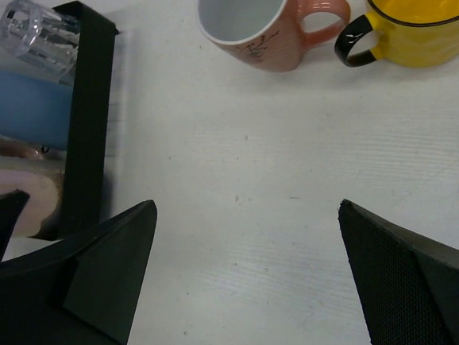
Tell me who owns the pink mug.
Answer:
The photo can't show who owns the pink mug, so I can't tell.
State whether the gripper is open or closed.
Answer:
It is open
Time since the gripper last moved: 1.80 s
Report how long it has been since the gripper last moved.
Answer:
It has been 1.80 s since the gripper last moved.
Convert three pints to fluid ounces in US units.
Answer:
48 US fluid ounces
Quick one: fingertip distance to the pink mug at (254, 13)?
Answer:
Roughly 183 mm
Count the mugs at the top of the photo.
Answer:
Two mugs
